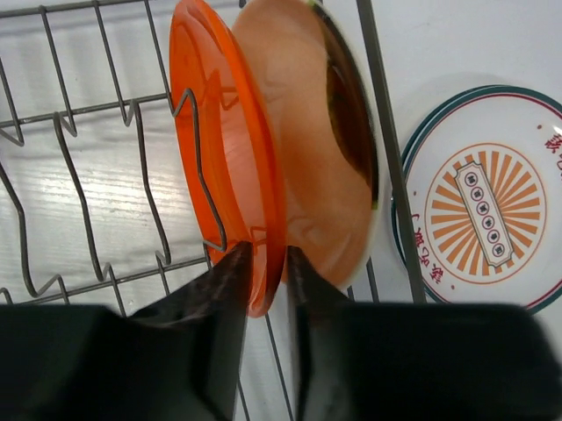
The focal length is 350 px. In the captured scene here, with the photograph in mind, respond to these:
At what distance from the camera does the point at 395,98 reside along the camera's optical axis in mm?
265

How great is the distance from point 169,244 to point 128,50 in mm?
134

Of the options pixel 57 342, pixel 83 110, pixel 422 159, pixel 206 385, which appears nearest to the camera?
pixel 57 342

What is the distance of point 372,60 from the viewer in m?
0.26

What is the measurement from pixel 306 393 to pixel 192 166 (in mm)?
189

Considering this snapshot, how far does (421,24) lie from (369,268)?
194mm

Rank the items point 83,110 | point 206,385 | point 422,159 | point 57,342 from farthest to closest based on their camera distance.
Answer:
point 422,159, point 83,110, point 206,385, point 57,342

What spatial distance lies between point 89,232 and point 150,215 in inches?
1.64

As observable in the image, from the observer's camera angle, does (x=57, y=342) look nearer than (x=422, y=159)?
Yes

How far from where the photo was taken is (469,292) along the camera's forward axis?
27.0 cm

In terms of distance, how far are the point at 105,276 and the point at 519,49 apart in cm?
36.6

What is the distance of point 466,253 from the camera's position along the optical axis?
0.887ft

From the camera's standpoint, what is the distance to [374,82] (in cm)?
26.0

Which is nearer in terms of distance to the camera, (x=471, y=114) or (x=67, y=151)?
(x=67, y=151)

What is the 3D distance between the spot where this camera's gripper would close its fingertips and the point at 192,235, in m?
0.11

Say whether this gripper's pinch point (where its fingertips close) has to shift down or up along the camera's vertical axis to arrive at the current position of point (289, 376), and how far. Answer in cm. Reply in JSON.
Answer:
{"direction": "down", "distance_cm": 10.8}

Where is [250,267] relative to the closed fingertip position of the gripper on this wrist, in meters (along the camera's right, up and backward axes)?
(-0.006, -0.005, 0.008)

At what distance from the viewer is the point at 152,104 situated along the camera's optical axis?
234mm

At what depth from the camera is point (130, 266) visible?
23.8 cm

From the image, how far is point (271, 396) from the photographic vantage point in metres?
0.26

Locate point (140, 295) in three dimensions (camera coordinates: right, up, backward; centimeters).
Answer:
(-9.9, -5.7, -24.0)

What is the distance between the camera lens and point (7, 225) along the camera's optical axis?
0.22 meters

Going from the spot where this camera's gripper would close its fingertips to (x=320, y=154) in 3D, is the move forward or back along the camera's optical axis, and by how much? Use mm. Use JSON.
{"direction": "back", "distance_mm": 22}

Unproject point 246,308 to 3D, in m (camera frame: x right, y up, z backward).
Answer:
(-0.014, -0.039, -0.141)

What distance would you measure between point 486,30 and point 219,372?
12.66 inches

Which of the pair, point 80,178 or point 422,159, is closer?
point 80,178

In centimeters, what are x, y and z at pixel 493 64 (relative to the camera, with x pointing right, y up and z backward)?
(17.2, 12.2, -27.7)
